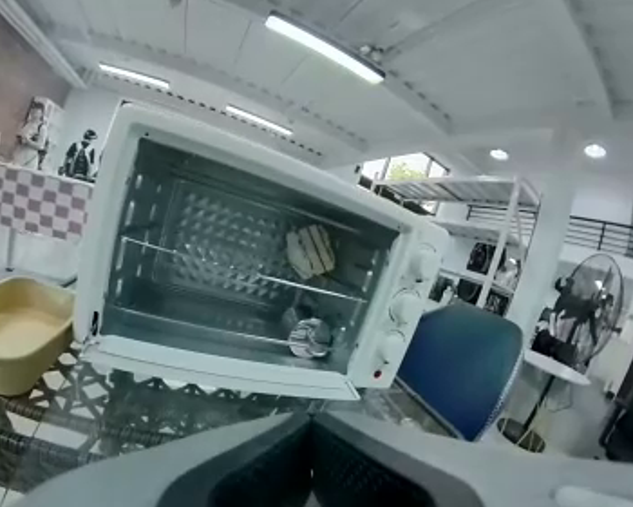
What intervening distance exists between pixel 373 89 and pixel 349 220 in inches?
141.90

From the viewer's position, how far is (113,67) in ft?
10.73

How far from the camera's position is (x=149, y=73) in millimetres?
3553

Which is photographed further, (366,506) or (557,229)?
(557,229)

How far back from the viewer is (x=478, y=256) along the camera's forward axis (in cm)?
281.0

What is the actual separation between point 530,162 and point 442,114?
1473 mm

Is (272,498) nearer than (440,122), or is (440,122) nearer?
(272,498)

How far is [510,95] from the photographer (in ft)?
7.59

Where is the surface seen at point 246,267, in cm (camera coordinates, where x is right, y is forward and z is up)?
(-13.6, 52.2, -2.6)

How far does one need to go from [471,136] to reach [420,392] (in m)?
3.41

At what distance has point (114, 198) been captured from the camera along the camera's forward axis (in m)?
0.23

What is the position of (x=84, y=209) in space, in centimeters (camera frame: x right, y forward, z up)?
(-129.3, 124.3, 27.2)

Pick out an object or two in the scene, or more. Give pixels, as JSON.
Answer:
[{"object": "oven", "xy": [257, 276]}]

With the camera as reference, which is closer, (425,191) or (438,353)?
(438,353)

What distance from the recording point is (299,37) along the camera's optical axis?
2.10m

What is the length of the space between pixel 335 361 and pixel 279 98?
4.67 metres

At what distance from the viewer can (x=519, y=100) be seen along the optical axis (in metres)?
2.31

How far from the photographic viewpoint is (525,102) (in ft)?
7.52
